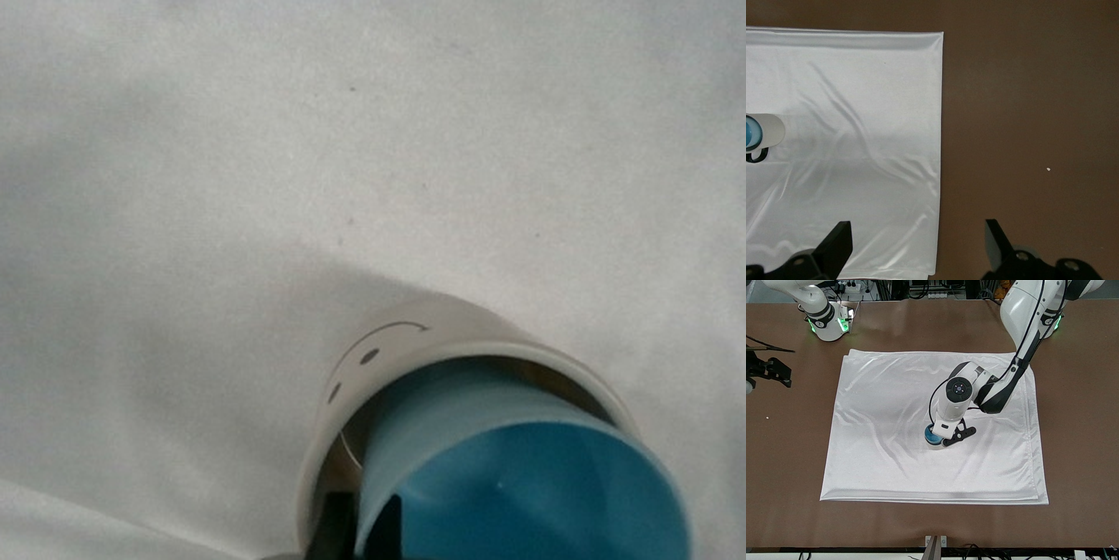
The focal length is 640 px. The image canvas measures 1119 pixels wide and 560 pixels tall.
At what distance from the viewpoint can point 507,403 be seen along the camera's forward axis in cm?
15.2

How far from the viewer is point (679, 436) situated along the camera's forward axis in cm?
25.2

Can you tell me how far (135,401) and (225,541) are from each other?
65mm

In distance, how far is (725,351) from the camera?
0.248 meters

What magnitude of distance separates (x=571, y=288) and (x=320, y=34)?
129 mm

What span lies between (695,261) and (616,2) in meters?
0.100

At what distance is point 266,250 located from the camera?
234mm

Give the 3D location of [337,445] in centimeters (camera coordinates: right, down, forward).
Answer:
(-1.2, 5.7, 22.0)

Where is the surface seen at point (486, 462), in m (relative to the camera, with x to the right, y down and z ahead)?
(0.039, 0.064, 0.219)

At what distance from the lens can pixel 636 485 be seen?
0.159 m

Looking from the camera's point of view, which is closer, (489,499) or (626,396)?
(489,499)

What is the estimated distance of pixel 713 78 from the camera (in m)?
0.233

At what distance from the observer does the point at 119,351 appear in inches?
9.30

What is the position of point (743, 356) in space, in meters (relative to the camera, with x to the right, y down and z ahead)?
(0.149, 0.031, 0.249)

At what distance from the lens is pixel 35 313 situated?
0.764 ft

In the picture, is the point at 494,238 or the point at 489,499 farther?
the point at 494,238

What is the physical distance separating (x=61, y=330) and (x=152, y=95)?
0.296ft

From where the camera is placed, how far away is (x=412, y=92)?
22.9 centimetres

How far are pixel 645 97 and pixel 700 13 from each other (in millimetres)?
35

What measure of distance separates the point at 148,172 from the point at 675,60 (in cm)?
19.3
